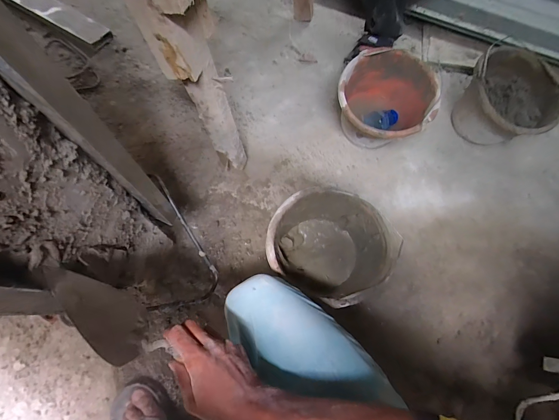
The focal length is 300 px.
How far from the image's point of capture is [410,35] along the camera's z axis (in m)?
0.918

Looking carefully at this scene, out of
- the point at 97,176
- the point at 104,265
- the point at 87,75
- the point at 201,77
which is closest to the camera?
the point at 97,176

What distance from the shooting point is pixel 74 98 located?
0.856 ft

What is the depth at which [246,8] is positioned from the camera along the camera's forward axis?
93.8 cm

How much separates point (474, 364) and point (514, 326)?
132mm

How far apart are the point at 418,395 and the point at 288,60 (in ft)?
2.960

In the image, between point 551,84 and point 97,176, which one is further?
point 551,84

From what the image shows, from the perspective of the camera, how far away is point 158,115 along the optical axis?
81.0 centimetres

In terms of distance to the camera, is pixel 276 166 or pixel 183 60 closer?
pixel 183 60

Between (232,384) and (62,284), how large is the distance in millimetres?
217

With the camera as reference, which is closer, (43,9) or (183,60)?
(183,60)

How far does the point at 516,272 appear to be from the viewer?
75.2 centimetres

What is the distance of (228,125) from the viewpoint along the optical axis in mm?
641

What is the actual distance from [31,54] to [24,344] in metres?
0.679

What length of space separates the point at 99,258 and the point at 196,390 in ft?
0.714

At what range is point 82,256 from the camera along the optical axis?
0.382 m

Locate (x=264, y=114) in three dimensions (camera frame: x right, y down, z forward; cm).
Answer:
(-4.2, -26.0, 82.8)

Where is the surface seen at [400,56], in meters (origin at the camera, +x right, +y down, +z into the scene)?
(0.290, -0.368, 0.728)

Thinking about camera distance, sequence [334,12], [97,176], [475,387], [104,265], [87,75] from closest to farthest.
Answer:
[97,176]
[104,265]
[475,387]
[87,75]
[334,12]

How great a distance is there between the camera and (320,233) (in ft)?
2.317

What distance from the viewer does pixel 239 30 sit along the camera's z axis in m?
0.906

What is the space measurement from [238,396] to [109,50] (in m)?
0.941

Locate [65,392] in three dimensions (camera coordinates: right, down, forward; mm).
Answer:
(-436, 372, 619)
